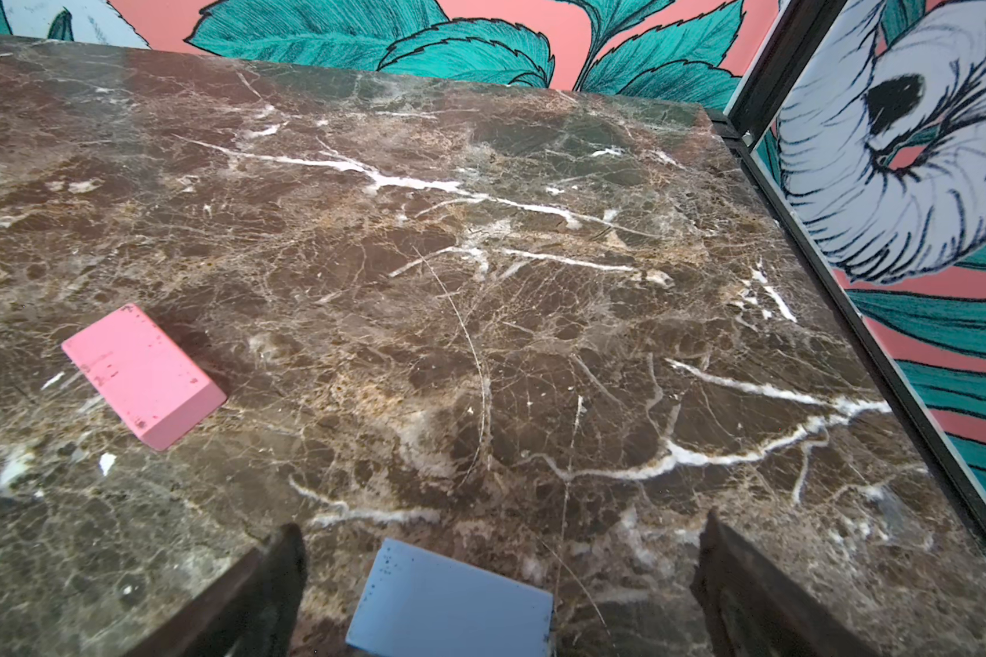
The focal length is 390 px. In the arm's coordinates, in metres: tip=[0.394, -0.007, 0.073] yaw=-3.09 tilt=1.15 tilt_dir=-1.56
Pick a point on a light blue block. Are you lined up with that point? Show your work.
Light blue block: at (436, 607)
Going straight down, the gripper lands at: (486, 575)
Error right in the image ≈ -0.015 m
Error up in the image ≈ -0.009 m
Image right, in the arm's axes = (cos(yaw), sin(yaw)) = (cos(-3.09), sin(-3.09)) = (-0.999, -0.052)
Image up, in the arm's axes = (-sin(yaw), cos(yaw)) = (0.052, -0.999)
Move = error right · image right + error up · image up = -0.015 · (-0.999, -0.052) + (-0.009) · (0.052, -0.999) = (0.015, 0.010) m
New position = tip + move = (0.394, -0.007) + (0.015, 0.010) = (0.409, 0.003) m
Length of the move = √(0.015² + 0.010²) = 0.018 m
Lined up (within 0.02 m)? 0.018 < 0.02, so yes
